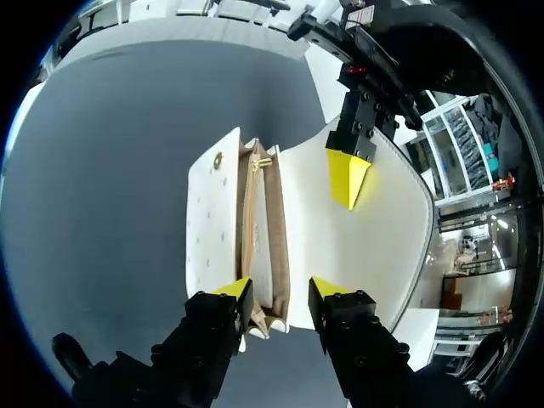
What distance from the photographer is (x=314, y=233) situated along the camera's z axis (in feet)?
0.502

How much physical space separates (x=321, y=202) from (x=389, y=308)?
99 mm

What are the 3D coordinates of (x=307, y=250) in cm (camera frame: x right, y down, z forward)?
(2.3, 3.5, 15.7)

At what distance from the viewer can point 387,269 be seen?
0.097 meters

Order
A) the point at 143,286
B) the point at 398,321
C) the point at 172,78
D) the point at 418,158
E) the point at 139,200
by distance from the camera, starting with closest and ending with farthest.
the point at 398,321
the point at 143,286
the point at 139,200
the point at 172,78
the point at 418,158

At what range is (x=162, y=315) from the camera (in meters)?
0.178

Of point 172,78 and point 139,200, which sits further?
point 172,78

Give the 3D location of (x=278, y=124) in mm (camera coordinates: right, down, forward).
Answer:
(-6, -177, 339)

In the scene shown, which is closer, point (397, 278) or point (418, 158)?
point (397, 278)

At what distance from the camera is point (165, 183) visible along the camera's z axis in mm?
220

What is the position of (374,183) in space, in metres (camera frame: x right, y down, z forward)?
(0.064, -0.019, 0.111)

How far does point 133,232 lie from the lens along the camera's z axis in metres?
0.184

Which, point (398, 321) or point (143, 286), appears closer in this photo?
point (398, 321)

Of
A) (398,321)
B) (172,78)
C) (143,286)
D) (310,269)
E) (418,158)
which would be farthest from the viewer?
(418,158)

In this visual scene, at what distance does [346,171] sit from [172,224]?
0.735 feet

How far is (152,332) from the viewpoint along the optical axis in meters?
0.161

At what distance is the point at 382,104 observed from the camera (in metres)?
0.105

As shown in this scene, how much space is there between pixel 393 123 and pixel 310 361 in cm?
40.6

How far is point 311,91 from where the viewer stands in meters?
0.426

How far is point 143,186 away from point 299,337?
1.171ft

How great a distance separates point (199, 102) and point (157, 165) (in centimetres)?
14.6

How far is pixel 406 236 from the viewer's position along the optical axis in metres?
0.089

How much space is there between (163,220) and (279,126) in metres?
0.276
